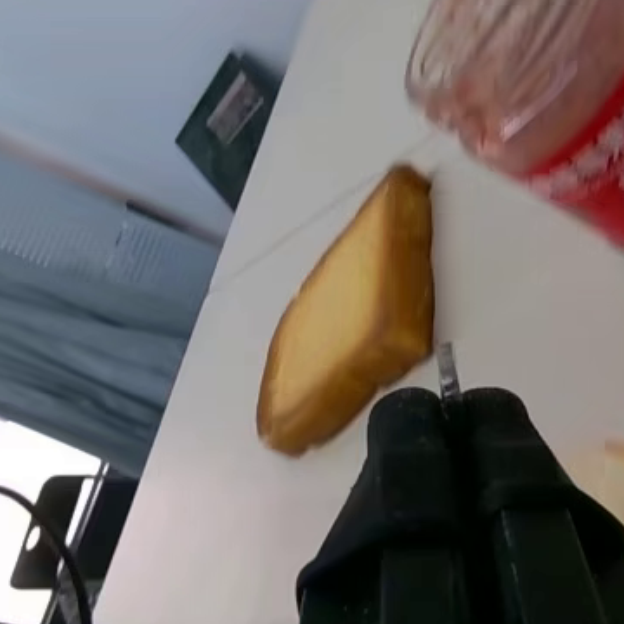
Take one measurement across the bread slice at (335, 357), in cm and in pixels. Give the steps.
Actual size ≈ 12.9 cm
Endpoints: (271, 444), (431, 231)
Apparent size = √((431 − 271)² + (444 − 231)²) = 266 px
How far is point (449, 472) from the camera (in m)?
0.07
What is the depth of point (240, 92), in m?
0.98
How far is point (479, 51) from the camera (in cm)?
14.0
